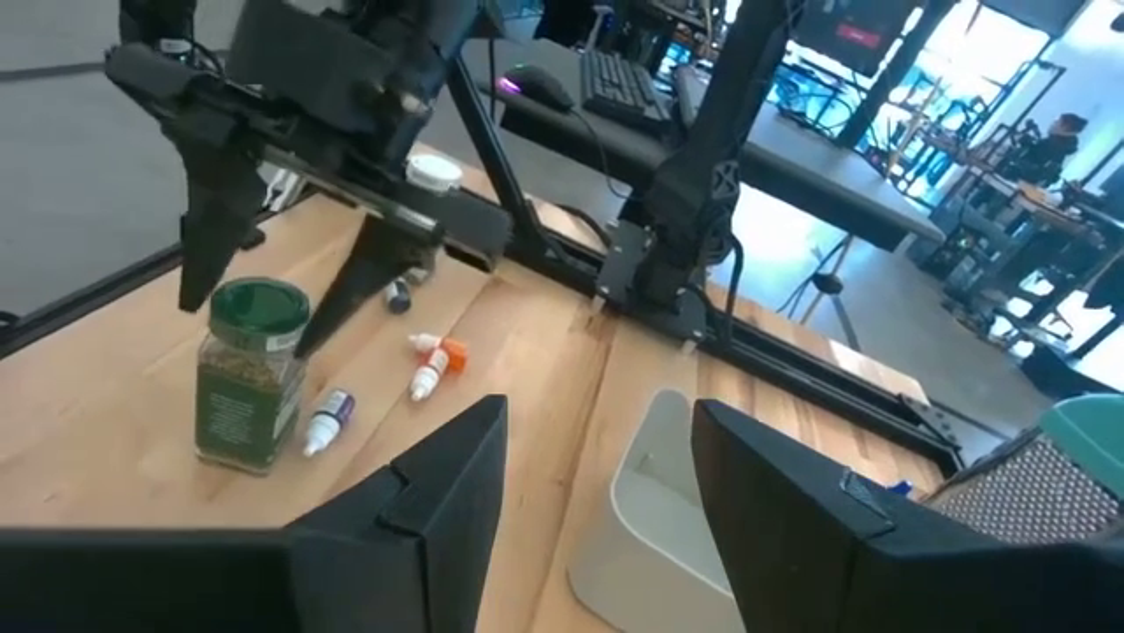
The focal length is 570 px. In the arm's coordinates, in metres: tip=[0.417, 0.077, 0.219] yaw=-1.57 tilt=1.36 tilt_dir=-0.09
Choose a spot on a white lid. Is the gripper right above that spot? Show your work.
White lid: pixel (434, 173)
Going straight down, the gripper lands: below the picture
Gap right in the picture ≈ -0.073 m
Gap up in the picture ≈ 0.380 m
Picture right, in the arm's axes = (cos(yaw), sin(yaw)) = (cos(-1.57), sin(-1.57)) = (0.001, -1.000)
Picture up, in the arm's axes = (-sin(yaw), cos(yaw)) = (1.000, 0.001)
Move = gap right * picture right + gap up * picture up = -0.073 * (0.001, -1.000) + 0.380 * (1.000, 0.001) = (0.380, 0.073) m
New position = tip + move = (0.417, 0.077) + (0.380, 0.073) = (0.797, 0.150) m
Distance to move = sqrt(0.380^2 + 0.073^2) = 0.387 m
Lined up (within 0.02 m)? 0.387 >= 0.02, so no
